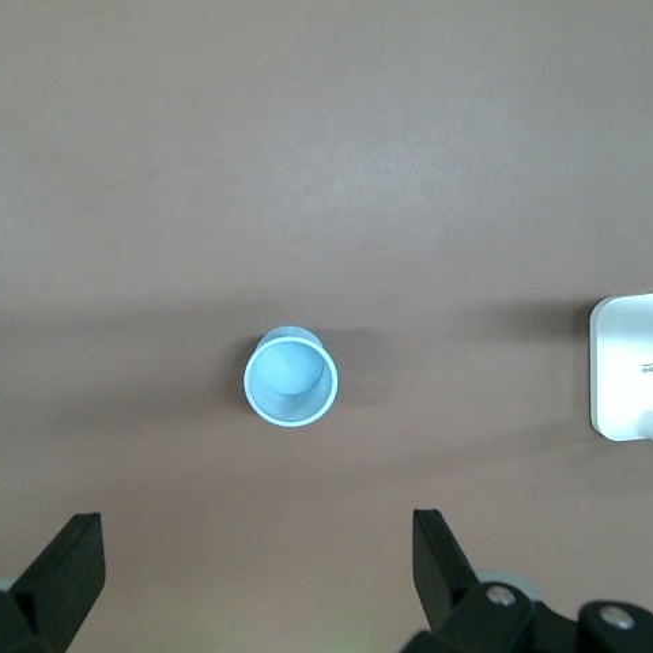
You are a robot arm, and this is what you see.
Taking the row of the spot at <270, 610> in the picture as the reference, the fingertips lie above it.
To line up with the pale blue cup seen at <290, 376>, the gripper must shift right.
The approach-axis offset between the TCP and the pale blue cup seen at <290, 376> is 43 cm.
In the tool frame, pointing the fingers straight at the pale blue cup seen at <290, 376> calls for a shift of 1 cm to the right and 4 cm down.
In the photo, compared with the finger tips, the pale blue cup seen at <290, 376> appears higher.
